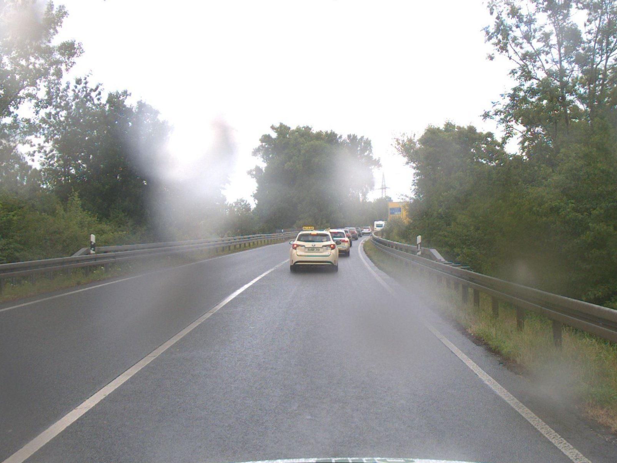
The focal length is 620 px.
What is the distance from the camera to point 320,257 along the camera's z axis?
71.1 ft

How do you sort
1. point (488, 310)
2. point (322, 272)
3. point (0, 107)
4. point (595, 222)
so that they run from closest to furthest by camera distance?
point (595, 222) < point (488, 310) < point (322, 272) < point (0, 107)

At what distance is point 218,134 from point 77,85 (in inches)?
513

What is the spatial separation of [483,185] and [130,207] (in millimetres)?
18052

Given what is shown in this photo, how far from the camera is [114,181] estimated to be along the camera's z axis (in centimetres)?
3163

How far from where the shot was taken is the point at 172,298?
1394 centimetres

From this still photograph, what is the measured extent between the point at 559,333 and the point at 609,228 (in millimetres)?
1743

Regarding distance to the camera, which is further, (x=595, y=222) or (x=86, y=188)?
(x=86, y=188)

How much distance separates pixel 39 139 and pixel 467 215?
23706 millimetres

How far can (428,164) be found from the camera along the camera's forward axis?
116 feet

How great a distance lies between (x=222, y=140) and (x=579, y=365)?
133 feet

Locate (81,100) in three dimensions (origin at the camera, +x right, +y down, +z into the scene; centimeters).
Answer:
(-1209, -665, 3368)

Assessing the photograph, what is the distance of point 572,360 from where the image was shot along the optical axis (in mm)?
6677

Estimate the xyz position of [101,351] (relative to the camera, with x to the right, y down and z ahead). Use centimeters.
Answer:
(-259, 143, 791)

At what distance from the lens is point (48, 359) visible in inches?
297

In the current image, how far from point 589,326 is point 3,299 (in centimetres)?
1144

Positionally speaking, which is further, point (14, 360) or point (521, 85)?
point (521, 85)

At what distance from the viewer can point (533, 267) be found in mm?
11823

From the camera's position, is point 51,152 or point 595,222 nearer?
point 595,222

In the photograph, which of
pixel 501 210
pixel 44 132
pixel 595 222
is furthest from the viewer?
pixel 44 132

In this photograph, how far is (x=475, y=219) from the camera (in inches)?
778

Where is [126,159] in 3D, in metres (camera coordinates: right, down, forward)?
(-9.07, -3.43, 31.38)

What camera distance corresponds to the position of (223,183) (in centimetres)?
4456
